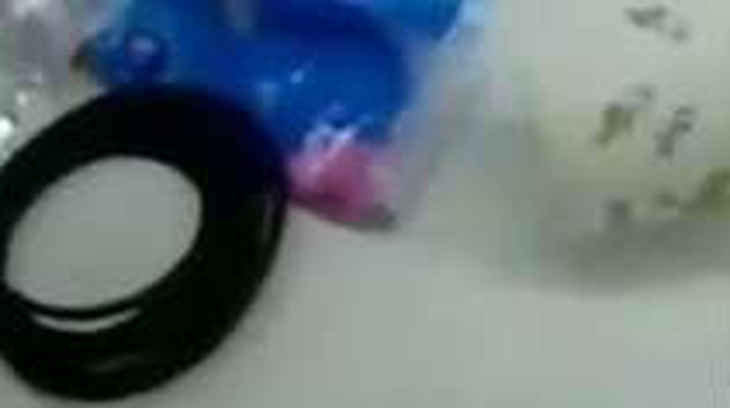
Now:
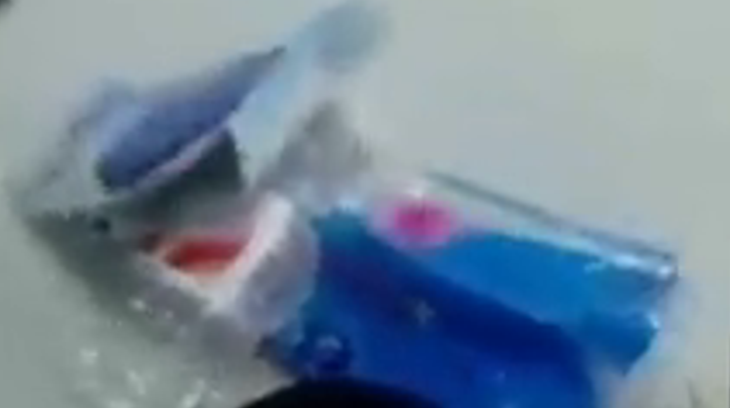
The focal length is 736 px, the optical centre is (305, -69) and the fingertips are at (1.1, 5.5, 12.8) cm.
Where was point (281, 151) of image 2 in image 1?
out of view
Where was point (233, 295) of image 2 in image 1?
out of view
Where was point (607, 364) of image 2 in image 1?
[418, 39]
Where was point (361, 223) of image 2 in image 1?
out of view
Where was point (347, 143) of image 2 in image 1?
out of view
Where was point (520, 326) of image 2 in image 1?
[332, 11]
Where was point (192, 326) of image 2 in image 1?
[6, 26]
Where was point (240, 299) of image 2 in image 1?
out of view
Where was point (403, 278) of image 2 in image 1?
out of view
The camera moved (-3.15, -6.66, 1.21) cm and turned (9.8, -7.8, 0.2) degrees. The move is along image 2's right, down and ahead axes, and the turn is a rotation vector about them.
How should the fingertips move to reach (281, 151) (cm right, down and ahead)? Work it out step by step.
In image 1: out of view, so can't triangulate
Depth: about 26.4 cm
Right of the camera: about -0.9 cm
Down from the camera: about 8.2 cm
Offset = (right, down, depth) - fingertips = (-0.9, 8.2, 26.4) - (1.1, 5.5, 12.8) = (-2.0, 2.7, 13.6) cm
Between the fingers? no
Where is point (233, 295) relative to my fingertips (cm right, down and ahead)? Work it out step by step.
In image 1: out of view, so can't triangulate
Depth: about 23.3 cm
Right of the camera: about -2.5 cm
Down from the camera: about 12.7 cm
Offset = (right, down, depth) - fingertips = (-2.5, 12.7, 23.3) - (1.1, 5.5, 12.8) = (-3.6, 7.2, 10.5) cm
Between the fingers? no
